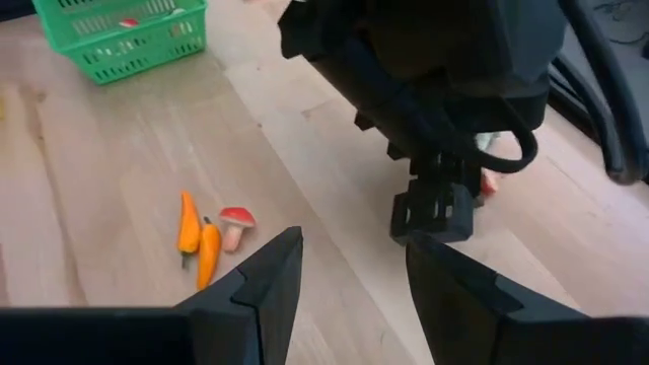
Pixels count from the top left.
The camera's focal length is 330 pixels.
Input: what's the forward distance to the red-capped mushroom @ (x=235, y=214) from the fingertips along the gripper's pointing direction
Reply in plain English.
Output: In the gripper's forward direction, the gap from the tips to the red-capped mushroom @ (x=235, y=214) measures 14.1 centimeters.
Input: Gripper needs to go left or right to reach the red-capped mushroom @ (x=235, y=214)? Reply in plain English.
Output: To bring the tool in line with the red-capped mushroom @ (x=235, y=214), nudge it left.
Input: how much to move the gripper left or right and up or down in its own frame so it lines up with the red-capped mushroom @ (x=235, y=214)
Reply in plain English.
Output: To line the gripper up with the red-capped mushroom @ (x=235, y=214) in its own frame, it should move 8.3 centimeters left and 5.8 centimeters down.
